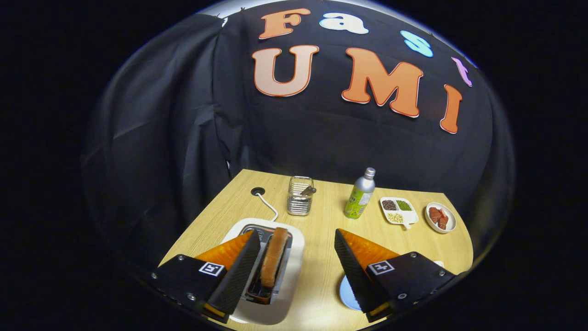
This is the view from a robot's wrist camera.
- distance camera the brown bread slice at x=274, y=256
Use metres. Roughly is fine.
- That's 0.13 m.
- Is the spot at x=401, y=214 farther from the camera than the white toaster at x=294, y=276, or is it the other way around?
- The spot at x=401, y=214 is the more distant one.
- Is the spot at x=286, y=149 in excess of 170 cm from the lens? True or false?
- False.
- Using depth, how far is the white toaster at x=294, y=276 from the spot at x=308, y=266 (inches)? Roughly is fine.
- The distance is about 7 in.
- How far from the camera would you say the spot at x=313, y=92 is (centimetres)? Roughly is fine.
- Around 56 cm.
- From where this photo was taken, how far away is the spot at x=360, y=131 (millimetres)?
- It's roughly 599 mm from the lens.
